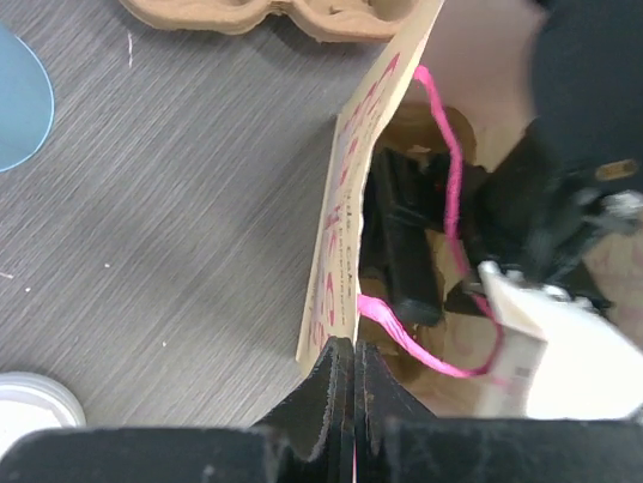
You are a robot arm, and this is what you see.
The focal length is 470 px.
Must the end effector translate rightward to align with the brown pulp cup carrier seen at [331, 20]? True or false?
False.

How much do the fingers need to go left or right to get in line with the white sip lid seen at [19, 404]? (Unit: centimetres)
left: 23

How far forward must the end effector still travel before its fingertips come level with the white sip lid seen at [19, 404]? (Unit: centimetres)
6

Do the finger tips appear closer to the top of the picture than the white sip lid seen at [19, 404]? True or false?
True.

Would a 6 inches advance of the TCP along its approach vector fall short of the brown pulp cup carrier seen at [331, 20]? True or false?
True.

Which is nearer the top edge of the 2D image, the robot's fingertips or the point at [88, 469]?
The robot's fingertips.

